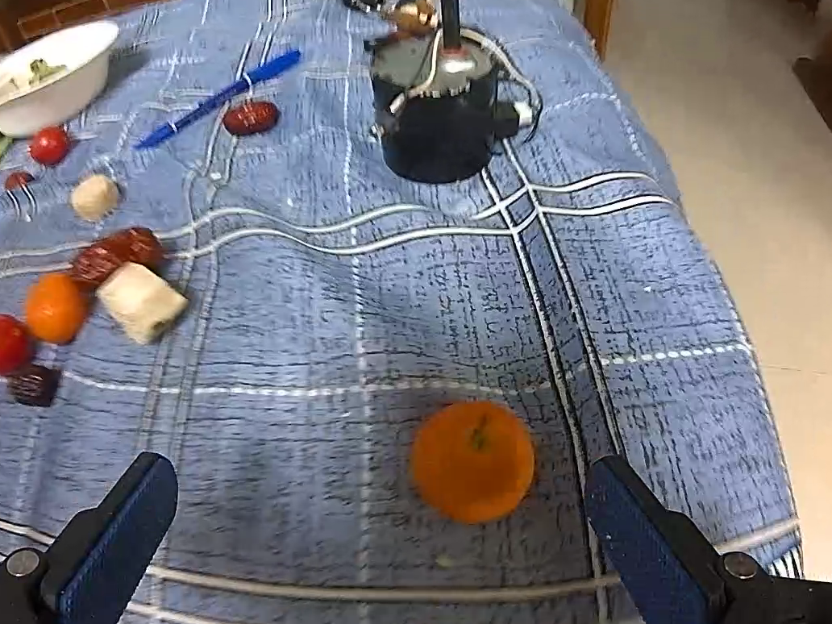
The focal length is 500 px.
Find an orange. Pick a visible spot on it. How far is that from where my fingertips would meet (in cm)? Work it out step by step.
Where the fingertips would meet: at (384, 450), depth ≈ 12.9 cm
Orange: at (470, 454), depth ≈ 12.9 cm
Ahead = object depth - fingertip depth = 12.9 - 12.9 = 0.0 cm
Right of the fingertips ≈ 2.3 cm
Down from the fingertips ≈ 0.2 cm
Total distance = sqrt(ahead^2 + right^2 + down^2) = sqrt(0.0^2 + 2.3^2 + 0.2^2) = 2.3 cm
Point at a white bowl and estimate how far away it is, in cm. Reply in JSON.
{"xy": [18, 108], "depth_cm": 28.4}
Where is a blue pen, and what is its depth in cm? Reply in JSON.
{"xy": [291, 57], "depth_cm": 32.1}
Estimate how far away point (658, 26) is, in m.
1.905
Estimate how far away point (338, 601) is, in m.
0.131
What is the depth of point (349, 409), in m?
0.168
